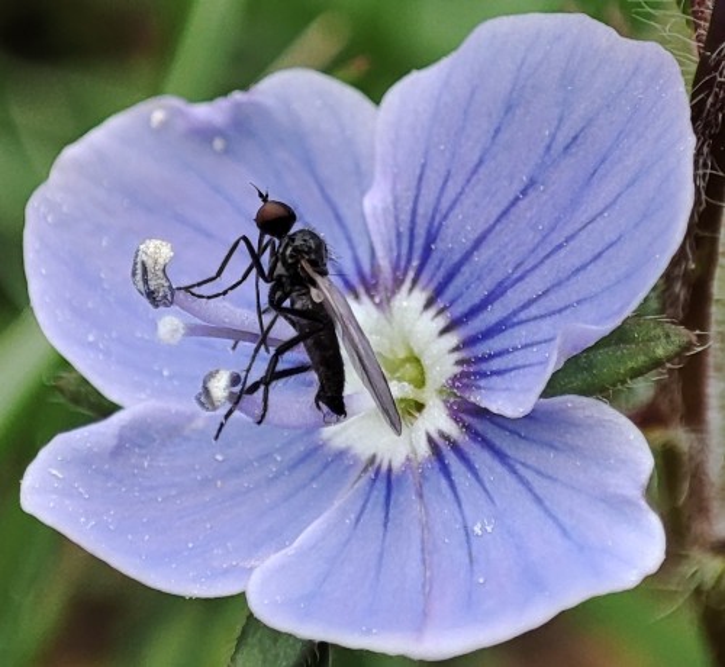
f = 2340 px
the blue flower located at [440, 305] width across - 1.1 cm.
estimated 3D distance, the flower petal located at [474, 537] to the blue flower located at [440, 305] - 0.5 cm.
